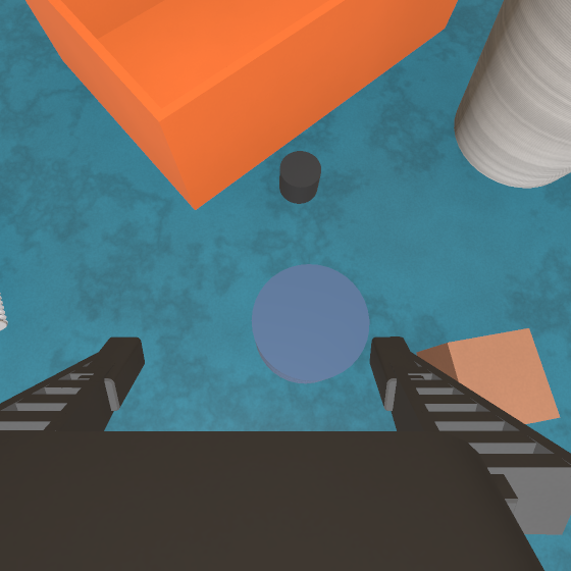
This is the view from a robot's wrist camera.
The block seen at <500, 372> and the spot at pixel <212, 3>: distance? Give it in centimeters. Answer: Approximately 20.2 cm.
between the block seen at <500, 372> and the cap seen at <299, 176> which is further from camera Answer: The cap.
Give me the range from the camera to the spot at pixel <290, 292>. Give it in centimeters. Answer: Approximately 12.5 cm.
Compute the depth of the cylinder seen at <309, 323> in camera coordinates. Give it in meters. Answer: Approximately 0.123 m.
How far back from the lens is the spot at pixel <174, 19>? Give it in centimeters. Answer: Approximately 18.3 cm.
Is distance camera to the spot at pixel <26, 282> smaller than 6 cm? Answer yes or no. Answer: No.
